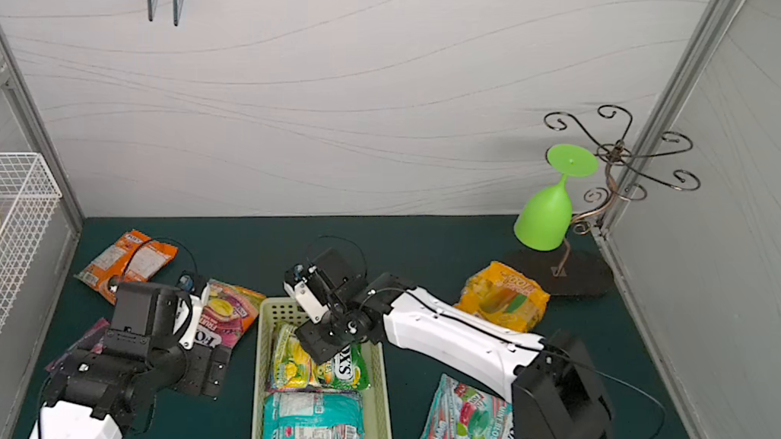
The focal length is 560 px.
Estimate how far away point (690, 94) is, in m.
1.018
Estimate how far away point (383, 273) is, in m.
0.691
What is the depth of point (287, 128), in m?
1.115
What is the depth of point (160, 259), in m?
1.157
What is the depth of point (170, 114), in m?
1.068
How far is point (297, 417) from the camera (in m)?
0.904
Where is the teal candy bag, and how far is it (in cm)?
(290, 419), 90.6 cm
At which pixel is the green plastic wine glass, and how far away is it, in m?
(544, 222), 0.926 m
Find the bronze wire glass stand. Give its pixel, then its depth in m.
(561, 271), 1.134 m
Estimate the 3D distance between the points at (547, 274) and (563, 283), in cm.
3.6
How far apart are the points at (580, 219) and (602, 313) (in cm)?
20.7
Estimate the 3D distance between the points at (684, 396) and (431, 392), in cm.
49.3
